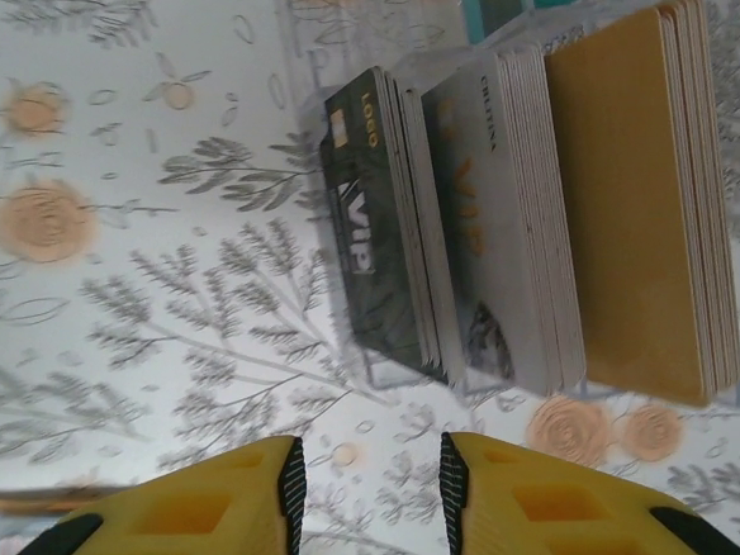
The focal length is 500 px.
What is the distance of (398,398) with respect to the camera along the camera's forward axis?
19.8 centimetres

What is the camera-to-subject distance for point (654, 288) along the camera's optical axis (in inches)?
4.31

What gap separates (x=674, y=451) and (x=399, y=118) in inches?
7.83

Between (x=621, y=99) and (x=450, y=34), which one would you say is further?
(x=450, y=34)

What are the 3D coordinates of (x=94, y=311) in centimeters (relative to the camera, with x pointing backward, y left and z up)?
(-17.6, 9.9, -1.2)

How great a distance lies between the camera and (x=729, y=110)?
214 mm

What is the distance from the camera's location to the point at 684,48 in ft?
0.326

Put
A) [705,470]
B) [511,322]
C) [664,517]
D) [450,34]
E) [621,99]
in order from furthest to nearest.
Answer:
[705,470] → [450,34] → [511,322] → [621,99] → [664,517]

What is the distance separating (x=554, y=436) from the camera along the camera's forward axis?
212 millimetres

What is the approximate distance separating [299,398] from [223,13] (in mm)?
145

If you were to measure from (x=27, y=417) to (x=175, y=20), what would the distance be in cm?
15.1

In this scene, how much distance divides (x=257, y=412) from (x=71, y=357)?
69mm

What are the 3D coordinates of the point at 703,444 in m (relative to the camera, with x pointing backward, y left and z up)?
(-0.226, -0.152, -0.076)

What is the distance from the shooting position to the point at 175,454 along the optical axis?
0.607 feet

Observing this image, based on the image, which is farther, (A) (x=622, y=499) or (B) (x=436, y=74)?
(B) (x=436, y=74)

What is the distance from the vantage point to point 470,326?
0.150 m

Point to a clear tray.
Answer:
(389, 375)

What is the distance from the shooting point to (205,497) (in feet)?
0.233
